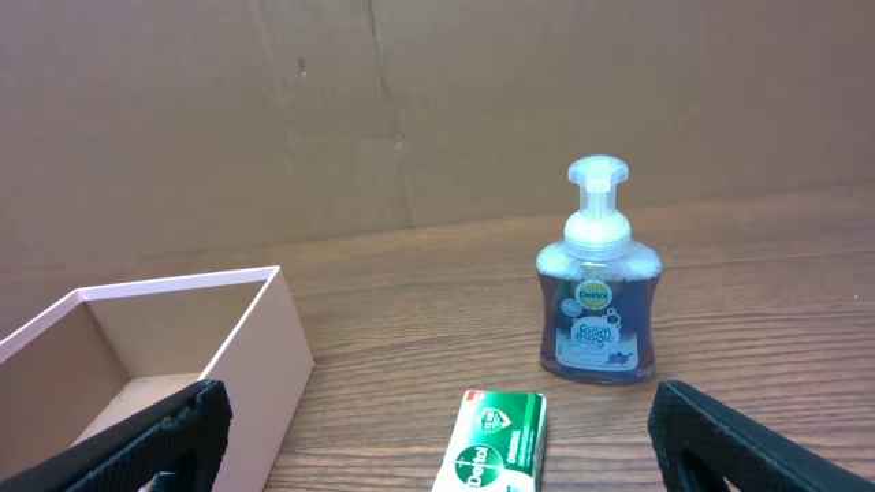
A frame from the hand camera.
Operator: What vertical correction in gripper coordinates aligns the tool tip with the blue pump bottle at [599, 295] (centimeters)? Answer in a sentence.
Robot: In gripper coordinates, the vertical correction needed to align with the blue pump bottle at [599, 295] is 7.7 centimeters down.
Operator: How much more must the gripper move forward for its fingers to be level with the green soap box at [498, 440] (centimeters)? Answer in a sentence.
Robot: Only counting the approach direction, the green soap box at [498, 440] is forward of the fingertip plane by 11.8 centimeters.
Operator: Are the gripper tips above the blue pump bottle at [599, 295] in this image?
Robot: No.
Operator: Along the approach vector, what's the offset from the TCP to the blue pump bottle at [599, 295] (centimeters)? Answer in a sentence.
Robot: The remaining forward travel before the fingers are even with the blue pump bottle at [599, 295] is 17.4 centimeters.
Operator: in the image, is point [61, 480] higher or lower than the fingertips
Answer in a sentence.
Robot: In the image, point [61, 480] appears lower than the fingertips.
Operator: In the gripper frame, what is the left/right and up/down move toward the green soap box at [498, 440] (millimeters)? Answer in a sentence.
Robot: The alignment correction needed for the green soap box at [498, 440] in the gripper's frame is 37 millimeters to the right and 143 millimeters down.
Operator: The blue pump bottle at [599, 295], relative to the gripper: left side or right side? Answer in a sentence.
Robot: Relative to the gripper, the blue pump bottle at [599, 295] is on the right.
